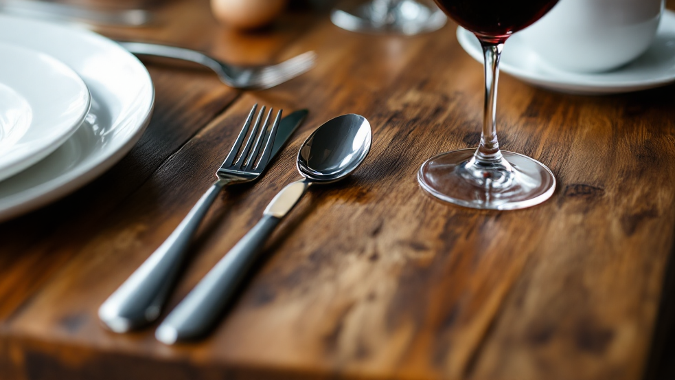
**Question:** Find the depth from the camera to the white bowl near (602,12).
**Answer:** Approx. 72.7 cm.

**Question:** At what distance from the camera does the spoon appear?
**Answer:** Approx. 57.6 cm.

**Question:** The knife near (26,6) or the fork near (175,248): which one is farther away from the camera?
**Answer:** The knife.

